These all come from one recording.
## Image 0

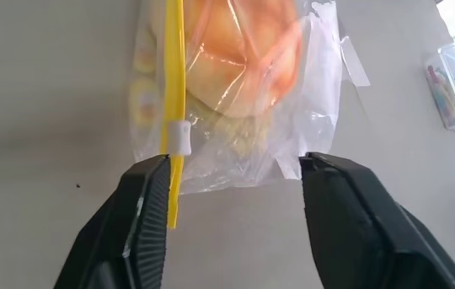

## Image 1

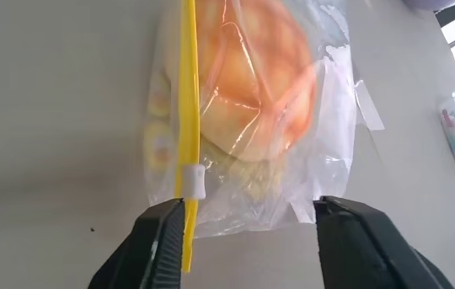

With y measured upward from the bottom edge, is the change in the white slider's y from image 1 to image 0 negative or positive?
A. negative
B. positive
B. positive
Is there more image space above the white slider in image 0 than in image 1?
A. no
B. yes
A. no
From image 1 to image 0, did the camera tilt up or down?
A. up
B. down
B. down
